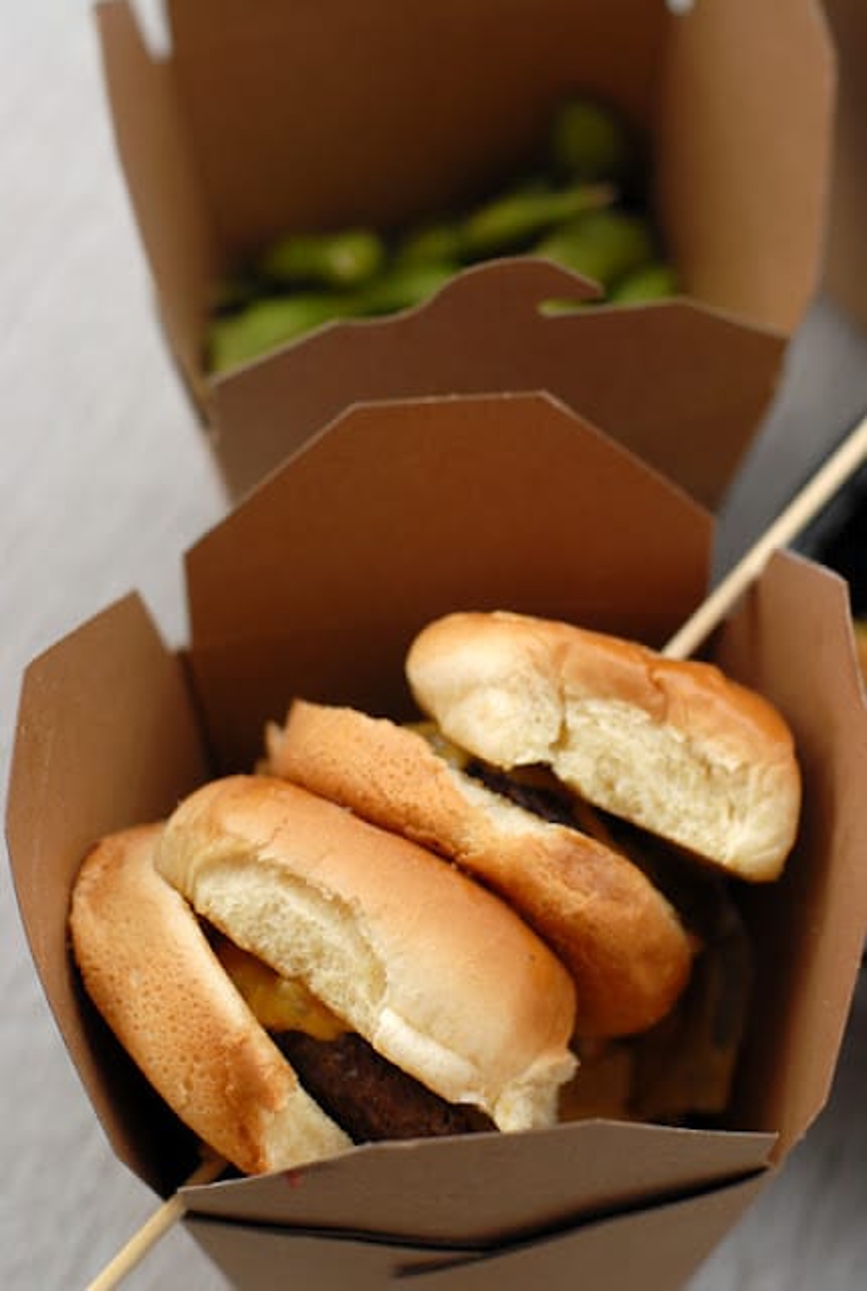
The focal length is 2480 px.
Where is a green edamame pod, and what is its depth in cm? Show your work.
Location: (527, 216)
Edge pixels: (462, 241), (609, 188)
Apparent span = sqrt((609 - 462)**2 + (241 - 188)**2) = 156 px
Real span ~ 3.2 cm
Depth = focal length * real span / apparent span = 2480 * 3.2 / 156 = 50.9 cm
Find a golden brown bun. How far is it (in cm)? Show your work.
Location: (380, 943)
Edge pixels: (186, 801), (569, 1076)
Apparent span = sqrt((569 - 186)**2 + (1076 - 801)**2) = 472 px
Real span ~ 6.6 cm
Depth = focal length * real span / apparent span = 2480 * 6.6 / 472 = 34.7 cm
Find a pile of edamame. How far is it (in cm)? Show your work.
Location: (434, 251)
Edge pixels: (212, 319), (644, 190)
Apparent span = sqrt((644 - 212)**2 + (319 - 190)**2) = 451 px
Real span ~ 9.4 cm
Depth = focal length * real span / apparent span = 2480 * 9.4 / 451 = 51.7 cm
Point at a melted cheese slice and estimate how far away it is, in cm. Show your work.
Location: (277, 995)
Edge pixels: (214, 951), (335, 1037)
Apparent span = sqrt((335 - 214)**2 + (1037 - 951)**2) = 148 px
Real span ~ 2.1 cm
Depth = focal length * real span / apparent span = 2480 * 2.1 / 148 = 35.2 cm
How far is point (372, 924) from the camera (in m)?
0.34
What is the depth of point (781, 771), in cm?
37.1
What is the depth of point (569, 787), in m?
0.37
